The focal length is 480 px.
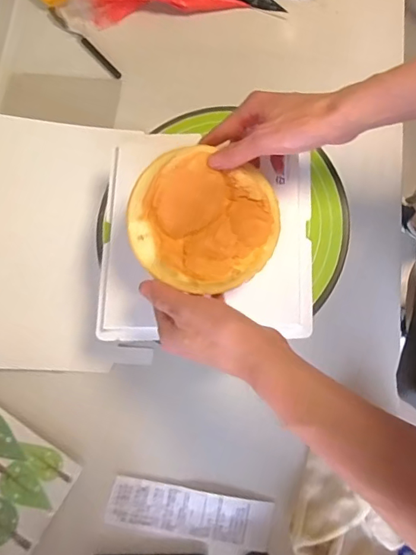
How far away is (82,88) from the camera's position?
2.483 ft

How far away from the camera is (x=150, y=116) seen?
0.760 meters

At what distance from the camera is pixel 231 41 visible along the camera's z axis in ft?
2.370

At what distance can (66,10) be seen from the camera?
2.514 feet

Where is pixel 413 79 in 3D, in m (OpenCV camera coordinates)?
(0.166, -0.161, 0.342)

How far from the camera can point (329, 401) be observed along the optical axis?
0.375 metres

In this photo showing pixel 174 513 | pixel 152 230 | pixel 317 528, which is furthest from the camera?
pixel 174 513

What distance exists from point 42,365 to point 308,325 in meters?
0.380

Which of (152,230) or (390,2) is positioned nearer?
(152,230)

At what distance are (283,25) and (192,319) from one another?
21.26 inches

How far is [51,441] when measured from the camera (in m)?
0.721

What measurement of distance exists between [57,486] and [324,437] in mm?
461

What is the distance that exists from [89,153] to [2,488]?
0.448m

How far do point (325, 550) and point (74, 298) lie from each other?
0.455 metres

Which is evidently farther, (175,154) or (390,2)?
(390,2)

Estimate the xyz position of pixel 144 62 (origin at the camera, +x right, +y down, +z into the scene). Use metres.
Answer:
(-0.098, -0.343, 0.743)

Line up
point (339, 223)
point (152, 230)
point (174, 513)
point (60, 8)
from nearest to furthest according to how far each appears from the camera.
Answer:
point (152, 230) < point (339, 223) < point (174, 513) < point (60, 8)

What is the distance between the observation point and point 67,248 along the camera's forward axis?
734 mm

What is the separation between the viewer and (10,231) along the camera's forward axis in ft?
2.410

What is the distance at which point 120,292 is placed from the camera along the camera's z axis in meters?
0.578

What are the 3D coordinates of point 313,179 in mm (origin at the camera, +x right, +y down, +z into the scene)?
(126, -118, 544)

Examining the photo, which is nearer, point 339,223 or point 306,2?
point 339,223

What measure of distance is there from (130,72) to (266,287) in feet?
1.430
